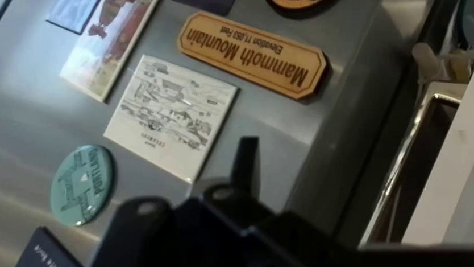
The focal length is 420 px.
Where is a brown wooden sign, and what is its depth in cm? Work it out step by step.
Location: (252, 54)
Opposite edges: (243, 78), (262, 30)
Apparent size = sqrt((262 - 243)**2 + (78 - 30)**2) = 52 px
Physical size ~ 3.1 cm
Depth = focal length * physical size / apparent size = 420 * 3.1 / 52 = 25.0 cm
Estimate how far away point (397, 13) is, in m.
0.258
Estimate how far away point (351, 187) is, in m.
0.267
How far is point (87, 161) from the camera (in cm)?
28.6
